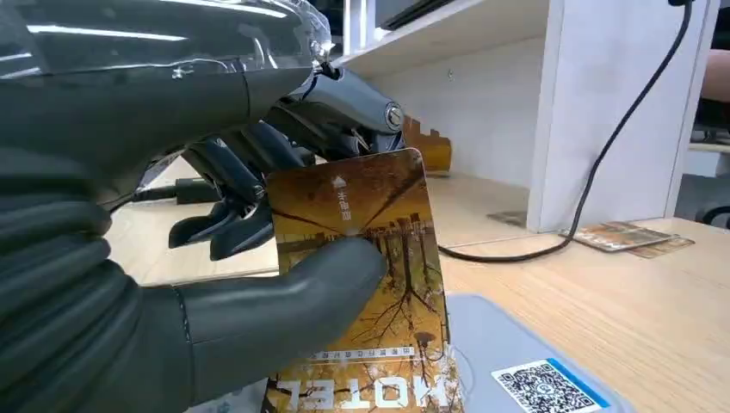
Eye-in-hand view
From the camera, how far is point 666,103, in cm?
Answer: ~37.4 cm
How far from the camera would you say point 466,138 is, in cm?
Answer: ~74.8 cm
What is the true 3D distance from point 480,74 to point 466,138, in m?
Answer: ~0.127 m
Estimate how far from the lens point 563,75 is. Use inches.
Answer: ~12.7 in
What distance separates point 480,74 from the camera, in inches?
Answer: ~26.6 in
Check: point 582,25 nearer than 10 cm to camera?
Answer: no
